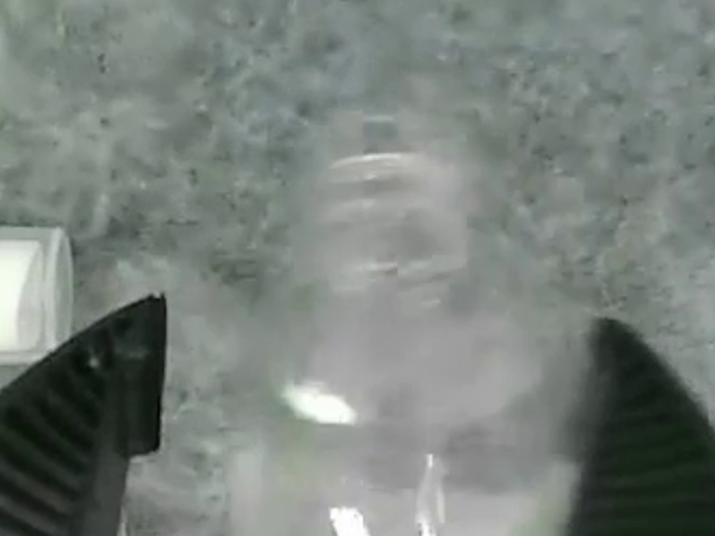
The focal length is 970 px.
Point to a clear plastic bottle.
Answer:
[400,504]

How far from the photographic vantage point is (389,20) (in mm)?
123

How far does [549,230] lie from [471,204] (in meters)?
0.01

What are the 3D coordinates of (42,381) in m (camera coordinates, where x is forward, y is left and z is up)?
(0.111, 0.036, -0.013)

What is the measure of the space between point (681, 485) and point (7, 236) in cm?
8.3

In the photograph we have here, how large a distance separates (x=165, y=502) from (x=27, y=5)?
79mm

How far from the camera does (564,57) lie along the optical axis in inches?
5.01

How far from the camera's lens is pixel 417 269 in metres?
0.14

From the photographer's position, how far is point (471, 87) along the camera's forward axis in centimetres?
12.8

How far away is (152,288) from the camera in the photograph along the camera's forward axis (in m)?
0.14

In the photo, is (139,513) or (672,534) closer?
(672,534)

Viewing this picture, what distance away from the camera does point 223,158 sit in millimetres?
129

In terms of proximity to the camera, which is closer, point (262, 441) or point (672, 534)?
point (672, 534)

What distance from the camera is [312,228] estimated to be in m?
0.14

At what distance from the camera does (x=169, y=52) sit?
0.12 m

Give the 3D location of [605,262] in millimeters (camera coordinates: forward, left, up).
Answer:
(142, -35, 1)
